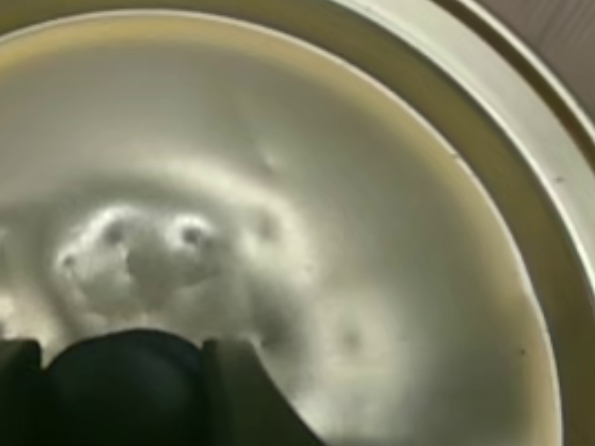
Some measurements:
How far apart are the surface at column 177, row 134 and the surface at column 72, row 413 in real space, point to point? roughly 1.9 inches
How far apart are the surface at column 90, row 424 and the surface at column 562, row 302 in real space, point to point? roughly 2.9 inches
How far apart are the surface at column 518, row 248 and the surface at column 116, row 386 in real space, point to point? roughly 2.6 inches
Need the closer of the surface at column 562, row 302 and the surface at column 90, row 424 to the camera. the surface at column 90, row 424
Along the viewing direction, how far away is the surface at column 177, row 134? roughly 5.6 inches
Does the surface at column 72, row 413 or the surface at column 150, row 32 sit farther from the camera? the surface at column 150, row 32
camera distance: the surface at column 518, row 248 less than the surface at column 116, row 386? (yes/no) no
